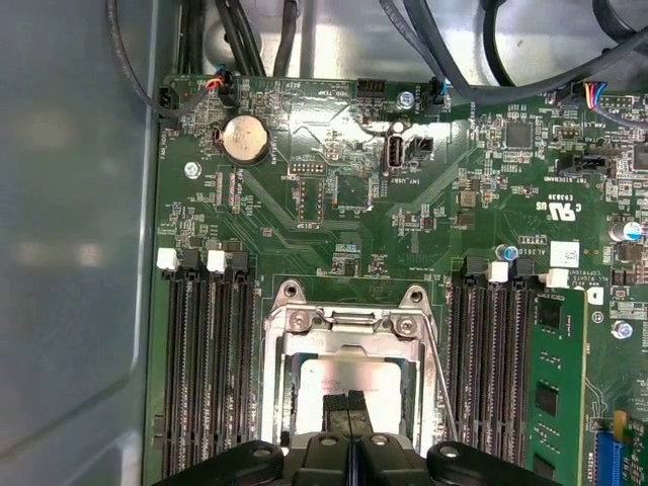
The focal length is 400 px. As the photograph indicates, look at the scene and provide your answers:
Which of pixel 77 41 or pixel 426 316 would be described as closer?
pixel 77 41

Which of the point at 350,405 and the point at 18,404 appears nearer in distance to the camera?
the point at 18,404

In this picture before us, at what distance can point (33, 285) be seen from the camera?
0.110 meters

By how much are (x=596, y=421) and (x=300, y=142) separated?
182 millimetres

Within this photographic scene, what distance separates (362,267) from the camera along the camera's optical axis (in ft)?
0.587

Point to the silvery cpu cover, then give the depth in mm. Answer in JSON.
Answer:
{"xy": [344, 343], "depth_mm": 171}

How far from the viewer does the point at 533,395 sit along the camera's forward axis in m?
0.168

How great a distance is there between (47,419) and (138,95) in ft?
0.404

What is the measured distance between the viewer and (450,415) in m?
0.175

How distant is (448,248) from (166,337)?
5.15 inches

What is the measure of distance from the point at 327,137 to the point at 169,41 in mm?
90

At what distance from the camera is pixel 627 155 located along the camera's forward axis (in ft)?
0.589

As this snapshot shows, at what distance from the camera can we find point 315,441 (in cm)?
10.7

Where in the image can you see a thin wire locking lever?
(440,377)

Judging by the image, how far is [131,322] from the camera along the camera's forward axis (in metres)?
0.168

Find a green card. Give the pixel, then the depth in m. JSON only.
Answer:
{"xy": [558, 385], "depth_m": 0.155}

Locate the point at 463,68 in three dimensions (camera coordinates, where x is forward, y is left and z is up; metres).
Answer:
(0.194, -0.069, 0.087)

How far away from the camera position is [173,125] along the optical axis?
0.181m

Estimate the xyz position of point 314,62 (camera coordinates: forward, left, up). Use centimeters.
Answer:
(19.6, 0.4, 9.1)
